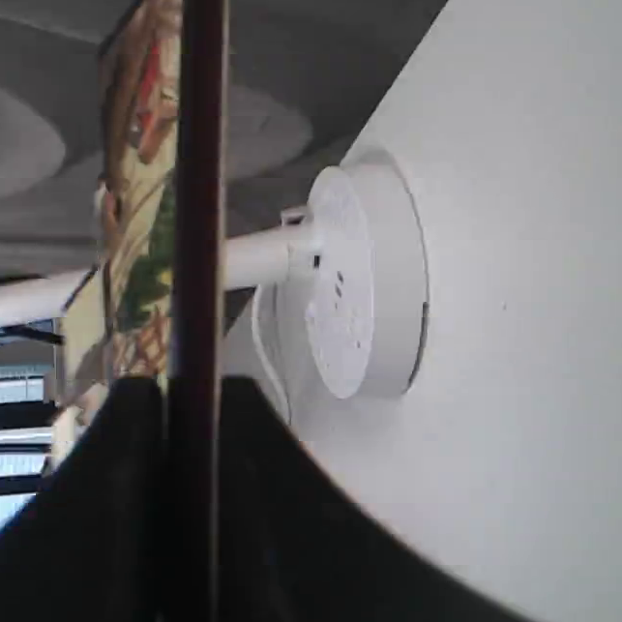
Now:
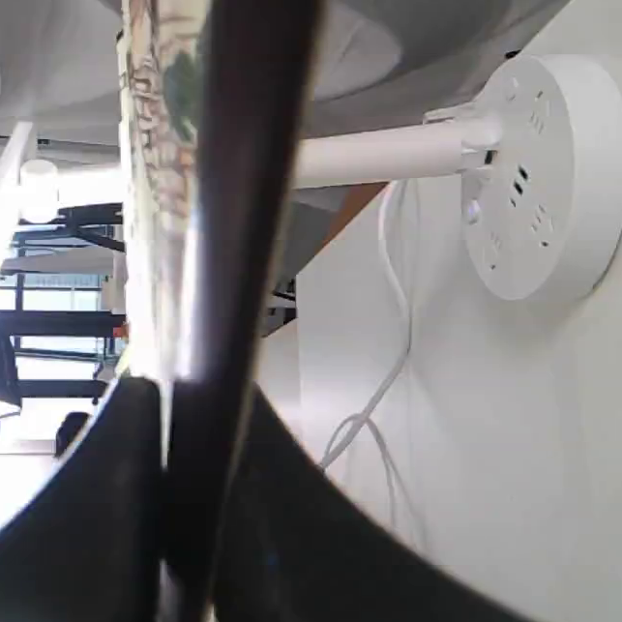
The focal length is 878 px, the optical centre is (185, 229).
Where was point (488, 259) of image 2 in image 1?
[324, 359]
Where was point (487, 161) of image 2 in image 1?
[315, 265]
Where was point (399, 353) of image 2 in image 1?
hidden
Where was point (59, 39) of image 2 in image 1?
out of view
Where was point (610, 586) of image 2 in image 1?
out of view
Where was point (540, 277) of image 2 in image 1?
[359, 377]
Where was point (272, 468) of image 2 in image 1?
on the gripper
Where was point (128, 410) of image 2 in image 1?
on the gripper
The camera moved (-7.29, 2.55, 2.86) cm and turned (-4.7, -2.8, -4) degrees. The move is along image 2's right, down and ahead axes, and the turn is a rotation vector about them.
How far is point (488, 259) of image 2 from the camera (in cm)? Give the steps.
Same point in image 1: (324, 359)
Lens distortion: small
With the camera's turn undone = (324, 359) rotated by (4.7, 2.8, 4) degrees = (360, 298)
Parallax in x = 360 - 488 = -128 px
Pixels from centre = 360 - 185 = 175 px
Depth = (focal length * move right - pixels from centre * move ahead) / parallax = (878 * (-7.29) - 175 * 2.86) / (-128) = (-6400.62 - 500.5) / (-128) = -6901.12 / (-128) = 53.9 cm
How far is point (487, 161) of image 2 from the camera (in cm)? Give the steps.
Same point in image 1: (315, 265)
Lens distortion: small
With the camera's turn undone = (315, 265) rotated by (4.7, 2.8, 4) degrees = (359, 204)
Parallax in x = 359 - 487 = -128 px
Pixels from centre = 359 - 185 = 174 px
Depth = (focal length * move right - pixels from centre * move ahead) / parallax = (878 * (-7.29) - 174 * 2.86) / (-128) = (-6400.62 - 497.64) / (-128) = -6898.26 / (-128) = 53.9 cm
